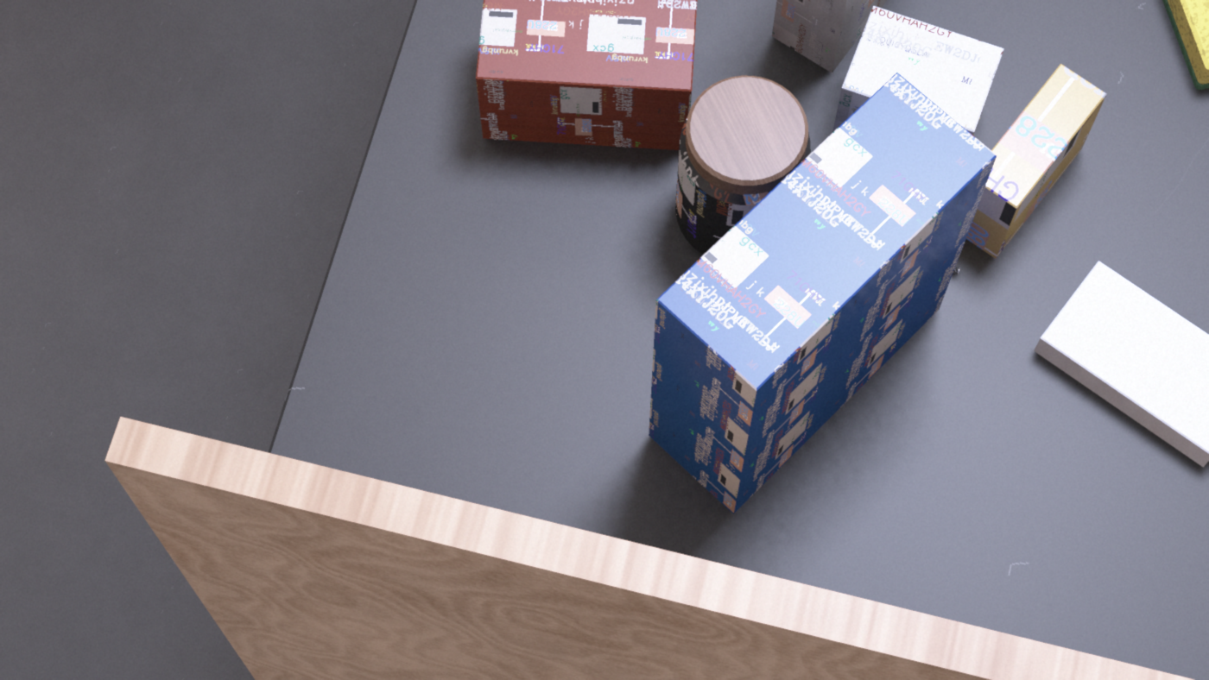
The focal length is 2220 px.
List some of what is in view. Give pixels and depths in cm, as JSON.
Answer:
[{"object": "jar", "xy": [735, 154], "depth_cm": 111.2}]

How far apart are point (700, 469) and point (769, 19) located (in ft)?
0.916

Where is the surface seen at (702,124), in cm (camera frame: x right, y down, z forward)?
(4.9, -10.9, 111.8)

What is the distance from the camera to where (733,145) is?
111.4cm

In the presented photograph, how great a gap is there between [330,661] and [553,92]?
0.330 m

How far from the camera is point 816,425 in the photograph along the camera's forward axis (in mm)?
1152

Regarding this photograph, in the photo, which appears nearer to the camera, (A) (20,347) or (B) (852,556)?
(B) (852,556)

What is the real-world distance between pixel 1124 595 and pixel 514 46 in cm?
42.6

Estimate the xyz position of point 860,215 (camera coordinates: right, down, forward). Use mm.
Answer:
(116, -56, 1003)

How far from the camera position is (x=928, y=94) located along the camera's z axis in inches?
45.65

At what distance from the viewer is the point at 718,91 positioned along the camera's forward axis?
112.5 centimetres

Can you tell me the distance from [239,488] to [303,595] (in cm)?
16.0

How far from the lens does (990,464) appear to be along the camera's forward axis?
1161mm

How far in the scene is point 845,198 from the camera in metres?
1.006

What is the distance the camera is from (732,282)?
3.253ft

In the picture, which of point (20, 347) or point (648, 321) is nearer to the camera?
point (648, 321)

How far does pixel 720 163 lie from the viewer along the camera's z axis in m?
1.110

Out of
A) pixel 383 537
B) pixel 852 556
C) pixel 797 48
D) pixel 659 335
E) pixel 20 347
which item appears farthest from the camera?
pixel 20 347
